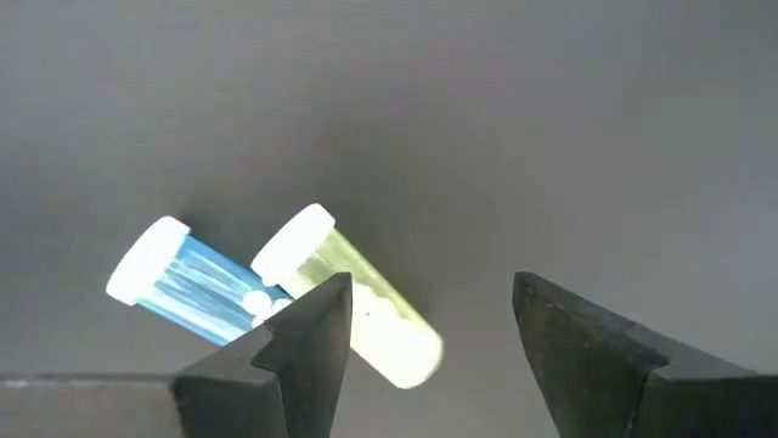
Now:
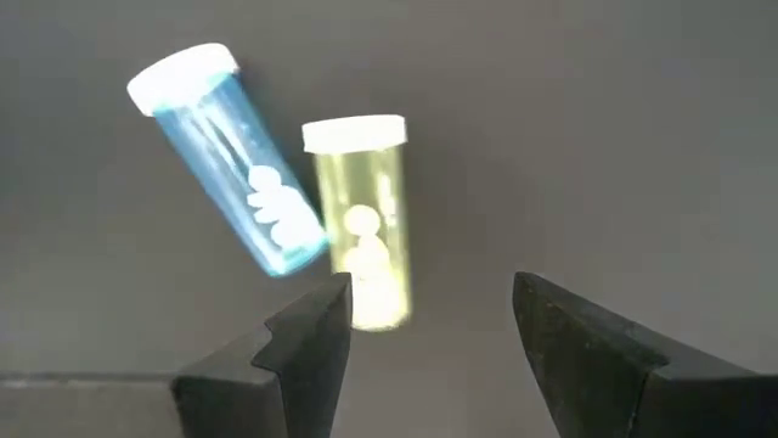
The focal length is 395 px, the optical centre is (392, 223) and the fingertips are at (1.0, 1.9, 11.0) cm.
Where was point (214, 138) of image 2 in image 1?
[194, 290]
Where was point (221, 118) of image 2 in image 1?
[194, 271]
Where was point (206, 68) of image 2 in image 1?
[165, 241]
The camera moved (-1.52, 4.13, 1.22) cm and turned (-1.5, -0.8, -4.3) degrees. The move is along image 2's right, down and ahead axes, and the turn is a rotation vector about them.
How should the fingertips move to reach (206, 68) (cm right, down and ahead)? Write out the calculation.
In image 1: (165, 241)
Lens distortion: small
Corrected for the turn = (165, 241) rotated by (1.5, 0.8, 4.3) degrees = (172, 214)
Disparity in y = 214 − 68 = 146 px
Pixels from centre = 214 − 223 = -9 px
Depth = (focal length × move down − pixels from centre × move ahead) ÷ disparity = (395 × 4.13 − (-9) × 1.22) ÷ 146 = (1631.35 − (-10.98)) ÷ 146 = 1642.33 ÷ 146 = 11.2 cm
Right of the camera = (x − centre x) × depth ÷ focal length = (206 − 392) × 11.2 ÷ 395 = -5.3 cm
Down from the camera = (y − centre y) × depth ÷ focal length = (68 − 223) × 11.2 ÷ 395 = -4.4 cm
From the fingertips = (right, down, depth) − fingertips = (-5.3, -4.4, 11.2) − (1.0, 1.9, 11.0) = (-6.3, -6.3, 0.2) cm
Is that point where the fingertips would close? no
